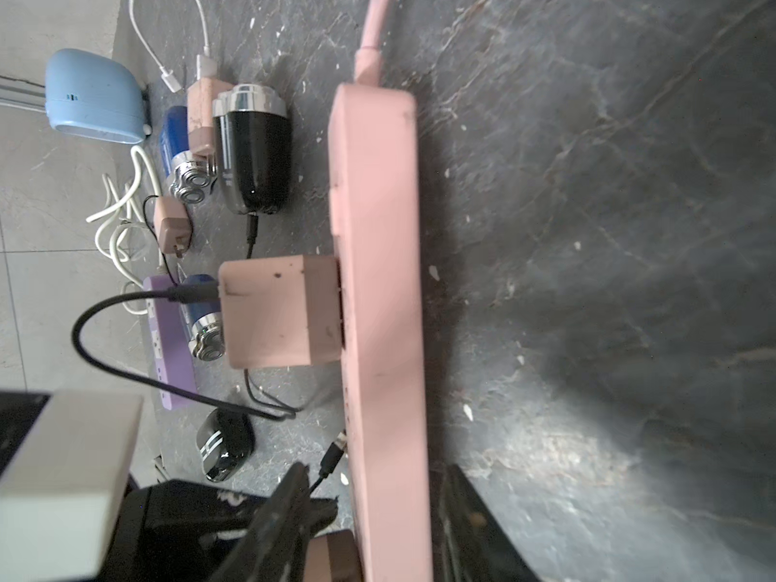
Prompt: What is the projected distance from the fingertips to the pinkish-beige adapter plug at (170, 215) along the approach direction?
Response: 11.1 in

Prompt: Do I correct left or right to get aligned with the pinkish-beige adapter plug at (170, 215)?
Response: left

